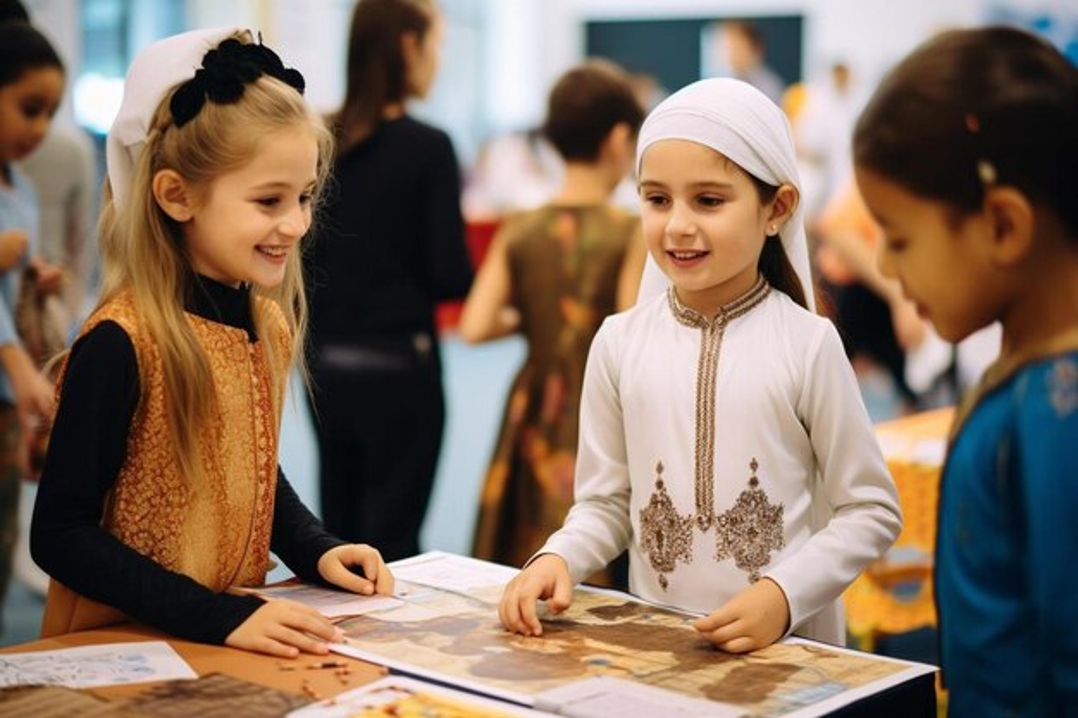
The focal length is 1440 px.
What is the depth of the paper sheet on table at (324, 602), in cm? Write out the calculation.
Edge pixels: (249, 590), (388, 609)
True size ≈ 19.5 cm
Size in pixels = √((388 − 249)² + (609 − 590)²) = 140 px
Depth = focal length × true size / size in pixels = 1440 × 19.5 / 140 = 200.6 cm
